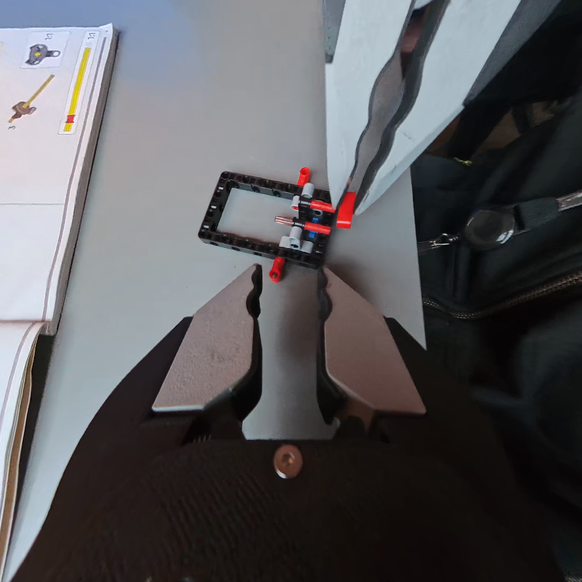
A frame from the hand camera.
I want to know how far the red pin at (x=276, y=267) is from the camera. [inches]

6 inches

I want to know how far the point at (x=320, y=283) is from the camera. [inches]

5 inches

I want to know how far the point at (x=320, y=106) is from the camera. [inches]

8 inches

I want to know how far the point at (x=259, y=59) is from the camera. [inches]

8 inches

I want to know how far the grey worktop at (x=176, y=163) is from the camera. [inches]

8 inches

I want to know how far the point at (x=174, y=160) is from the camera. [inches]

8 inches

